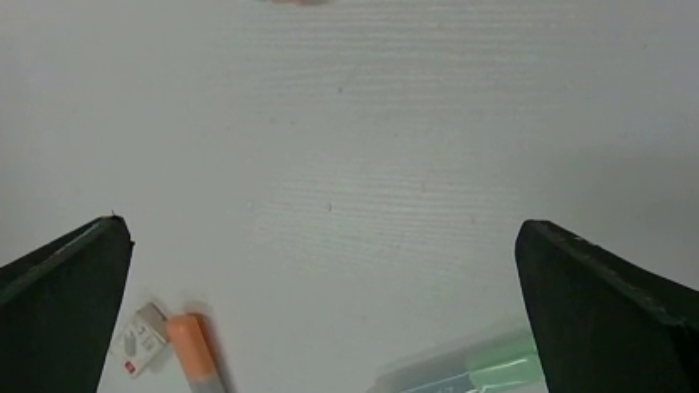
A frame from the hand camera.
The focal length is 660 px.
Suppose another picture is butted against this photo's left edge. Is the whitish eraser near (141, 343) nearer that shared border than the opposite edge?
yes
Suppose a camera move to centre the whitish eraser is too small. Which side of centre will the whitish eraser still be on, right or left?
left
